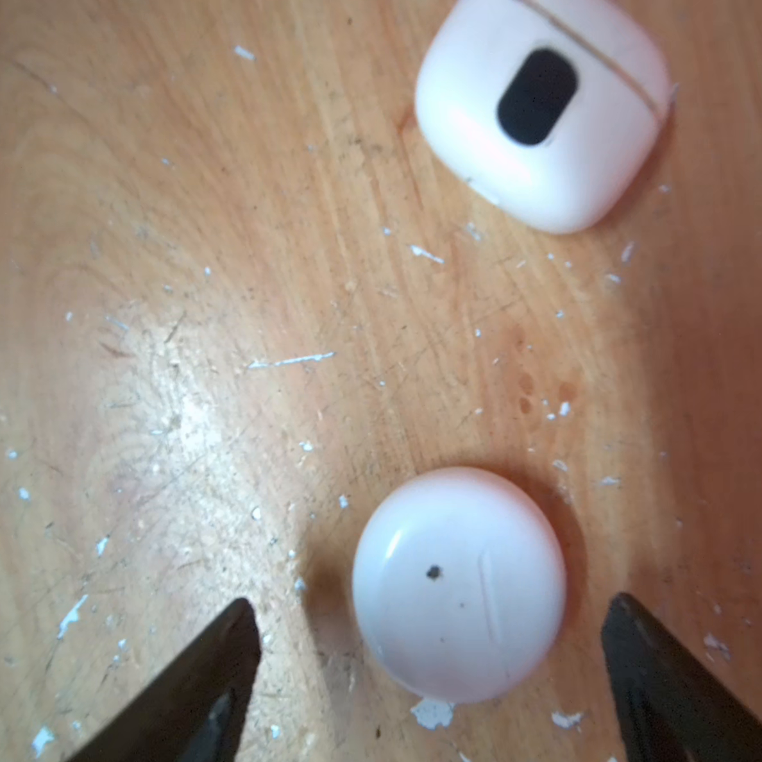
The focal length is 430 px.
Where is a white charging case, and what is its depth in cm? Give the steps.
Position in the image: (542, 81)
Opposite edges: (439, 30), (643, 161)
Span in the image = sqrt((643 - 439)^2 + (161 - 30)^2) = 242 px
Physical span: about 5.2 cm
Depth = focal length * physical span / span in the image = 430 * 5.2 / 242 = 9.2 cm
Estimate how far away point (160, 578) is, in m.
0.113
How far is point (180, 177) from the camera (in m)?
0.111
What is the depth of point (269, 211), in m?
0.112
